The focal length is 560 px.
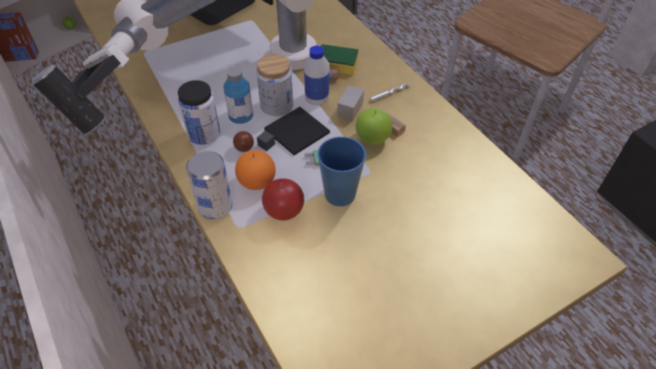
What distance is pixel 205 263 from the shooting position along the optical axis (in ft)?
6.48

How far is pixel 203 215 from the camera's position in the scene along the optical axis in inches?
40.82

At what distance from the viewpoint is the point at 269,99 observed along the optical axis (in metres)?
1.18

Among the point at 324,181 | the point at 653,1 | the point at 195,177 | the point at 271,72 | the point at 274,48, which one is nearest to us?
the point at 195,177

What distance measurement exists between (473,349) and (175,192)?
1.54 meters

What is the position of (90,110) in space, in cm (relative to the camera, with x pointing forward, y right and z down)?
(106.5, -45.0, -13.9)

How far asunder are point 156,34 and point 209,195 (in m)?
0.46

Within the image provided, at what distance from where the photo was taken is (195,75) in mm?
1304

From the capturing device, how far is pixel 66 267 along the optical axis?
1.16m

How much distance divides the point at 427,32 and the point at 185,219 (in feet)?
5.14

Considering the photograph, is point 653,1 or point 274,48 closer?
point 274,48

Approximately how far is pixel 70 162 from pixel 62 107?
134.7 cm

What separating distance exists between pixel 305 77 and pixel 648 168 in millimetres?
1382

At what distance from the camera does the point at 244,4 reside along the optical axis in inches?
58.14

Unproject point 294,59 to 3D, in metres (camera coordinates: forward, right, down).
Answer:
(1.293, -0.077, -0.287)

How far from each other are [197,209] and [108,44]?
404 mm

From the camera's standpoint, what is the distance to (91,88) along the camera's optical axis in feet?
3.48

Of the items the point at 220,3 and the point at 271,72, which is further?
the point at 220,3

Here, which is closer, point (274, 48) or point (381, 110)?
point (381, 110)

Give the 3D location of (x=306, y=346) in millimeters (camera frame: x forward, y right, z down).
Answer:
(887, -34, 256)

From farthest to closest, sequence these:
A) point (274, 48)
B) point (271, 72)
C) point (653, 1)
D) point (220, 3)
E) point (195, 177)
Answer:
point (653, 1) → point (220, 3) → point (274, 48) → point (271, 72) → point (195, 177)

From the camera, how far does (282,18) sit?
124.1 centimetres

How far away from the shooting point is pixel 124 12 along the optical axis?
1213mm
